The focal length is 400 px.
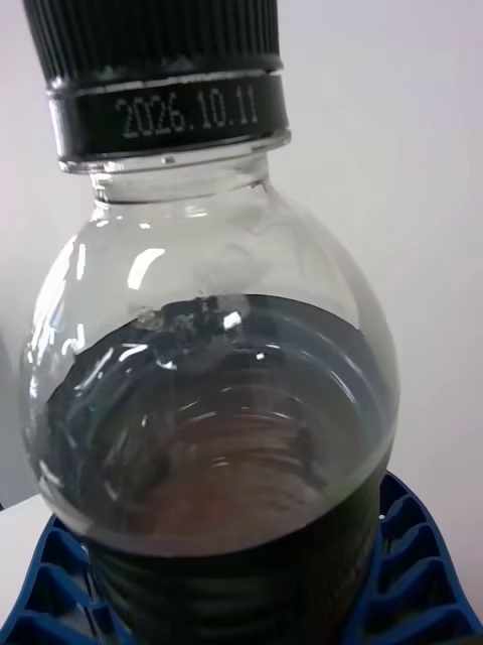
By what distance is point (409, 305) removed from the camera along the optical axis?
378 millimetres

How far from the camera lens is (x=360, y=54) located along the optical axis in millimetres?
347

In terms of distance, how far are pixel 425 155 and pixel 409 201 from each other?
1.56 inches

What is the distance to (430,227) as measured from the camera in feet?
1.17

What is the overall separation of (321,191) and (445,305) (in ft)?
0.52

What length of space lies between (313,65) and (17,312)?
823mm

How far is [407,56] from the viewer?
1.100 feet

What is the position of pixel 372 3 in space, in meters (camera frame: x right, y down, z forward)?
(0.116, -0.276, 0.336)

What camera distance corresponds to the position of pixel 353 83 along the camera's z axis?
35.4cm

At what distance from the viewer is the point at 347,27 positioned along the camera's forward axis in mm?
346

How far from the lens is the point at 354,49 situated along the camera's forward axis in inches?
13.69

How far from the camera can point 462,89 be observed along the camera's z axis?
328mm

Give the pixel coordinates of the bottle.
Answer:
(207,402)

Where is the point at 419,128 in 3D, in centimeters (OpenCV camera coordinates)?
(16.0, -17.3, 34.4)

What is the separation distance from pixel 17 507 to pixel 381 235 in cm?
77.9
